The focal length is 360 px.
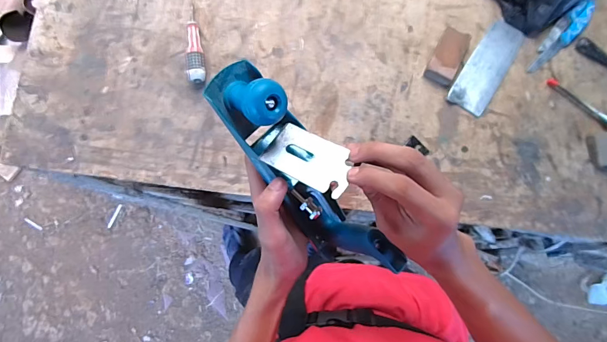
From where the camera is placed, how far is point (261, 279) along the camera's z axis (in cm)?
35.1

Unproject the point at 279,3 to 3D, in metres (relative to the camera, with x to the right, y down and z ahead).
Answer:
(-0.045, -0.315, 0.675)

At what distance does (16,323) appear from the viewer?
1.547m

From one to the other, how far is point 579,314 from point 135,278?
72.60 inches

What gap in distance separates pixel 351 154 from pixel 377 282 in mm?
300

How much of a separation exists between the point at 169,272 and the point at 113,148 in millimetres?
1039

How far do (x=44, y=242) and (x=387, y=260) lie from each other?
69.13 inches

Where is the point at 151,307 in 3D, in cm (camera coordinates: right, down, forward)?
(-64.9, 57.9, 152.7)

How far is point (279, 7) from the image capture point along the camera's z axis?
675mm

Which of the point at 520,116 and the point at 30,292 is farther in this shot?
the point at 30,292

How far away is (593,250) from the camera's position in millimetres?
742

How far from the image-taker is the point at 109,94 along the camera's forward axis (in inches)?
25.55

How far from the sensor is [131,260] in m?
1.559

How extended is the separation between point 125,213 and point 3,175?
581 millimetres

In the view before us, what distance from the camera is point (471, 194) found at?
2.081 ft

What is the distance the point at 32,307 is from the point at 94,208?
1.611 feet

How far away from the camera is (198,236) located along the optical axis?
1551mm

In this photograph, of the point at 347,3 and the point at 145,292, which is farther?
the point at 145,292

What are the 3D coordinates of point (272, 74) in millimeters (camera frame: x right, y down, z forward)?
(-57, -173, 647)

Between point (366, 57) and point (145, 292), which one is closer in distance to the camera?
point (366, 57)

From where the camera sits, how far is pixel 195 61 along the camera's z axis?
64.0 cm
